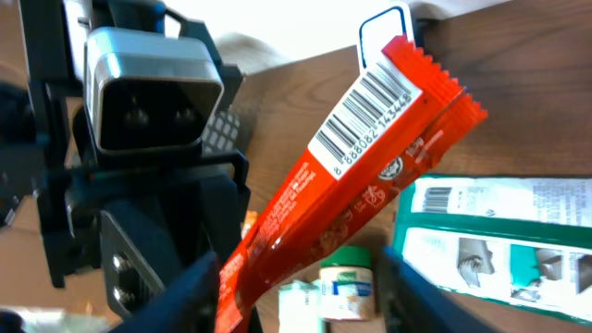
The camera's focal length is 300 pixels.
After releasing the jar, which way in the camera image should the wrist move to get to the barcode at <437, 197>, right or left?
Right.

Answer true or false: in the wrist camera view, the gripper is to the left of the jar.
True.

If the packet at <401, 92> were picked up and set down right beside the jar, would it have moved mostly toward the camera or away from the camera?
Away from the camera.

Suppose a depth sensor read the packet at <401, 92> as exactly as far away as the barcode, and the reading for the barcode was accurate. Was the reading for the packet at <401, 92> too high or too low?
Too high.

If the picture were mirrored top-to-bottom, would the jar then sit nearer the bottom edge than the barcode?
No.

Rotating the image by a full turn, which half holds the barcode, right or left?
Right.

